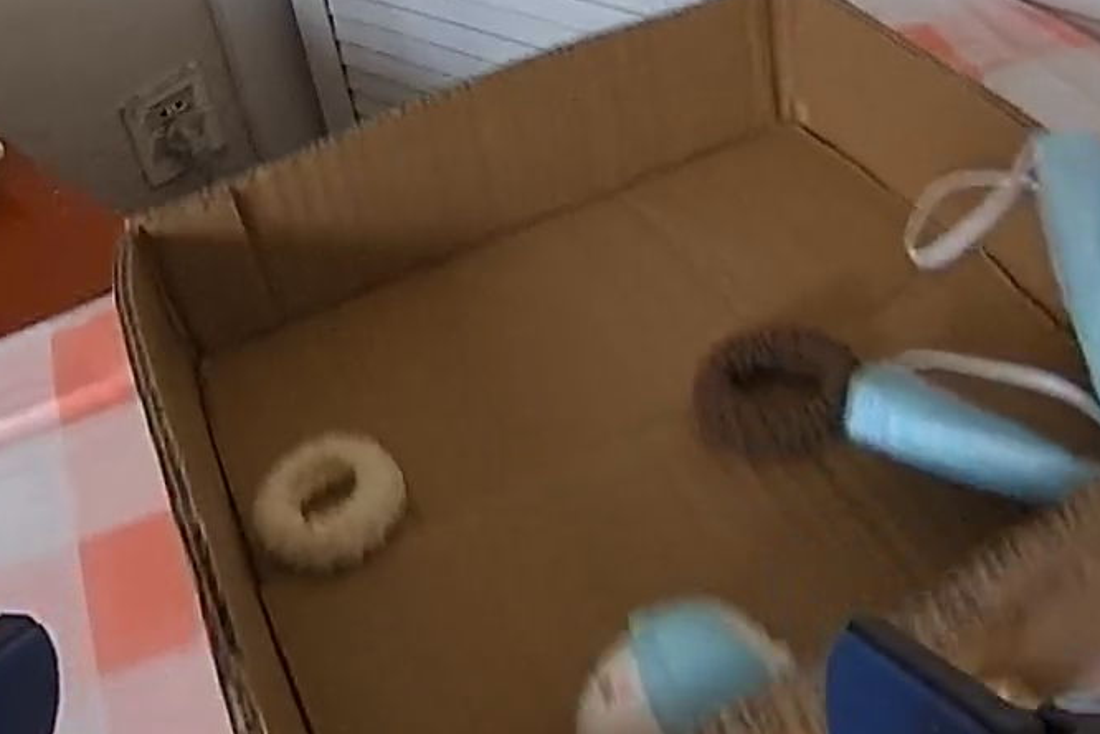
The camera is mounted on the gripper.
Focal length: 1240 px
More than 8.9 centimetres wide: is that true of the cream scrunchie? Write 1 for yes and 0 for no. 0
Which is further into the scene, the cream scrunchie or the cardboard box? The cardboard box.
